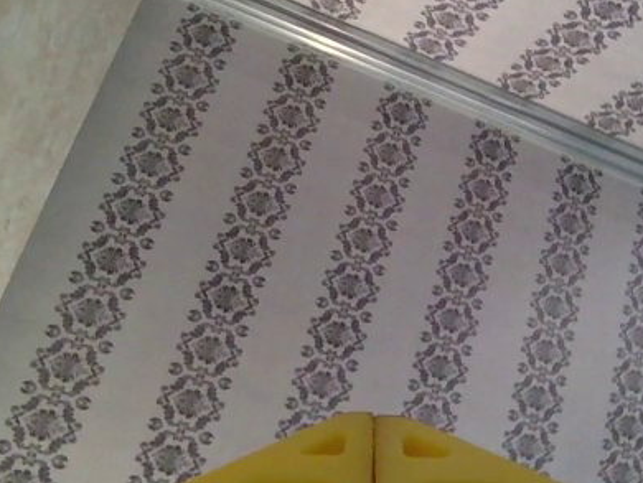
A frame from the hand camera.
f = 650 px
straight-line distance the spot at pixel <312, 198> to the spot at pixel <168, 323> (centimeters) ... 22
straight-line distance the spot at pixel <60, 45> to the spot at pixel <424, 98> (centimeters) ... 48
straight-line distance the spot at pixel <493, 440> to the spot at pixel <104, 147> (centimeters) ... 58
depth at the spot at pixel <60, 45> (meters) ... 0.53
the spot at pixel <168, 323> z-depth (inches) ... 29
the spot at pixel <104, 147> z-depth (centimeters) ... 75
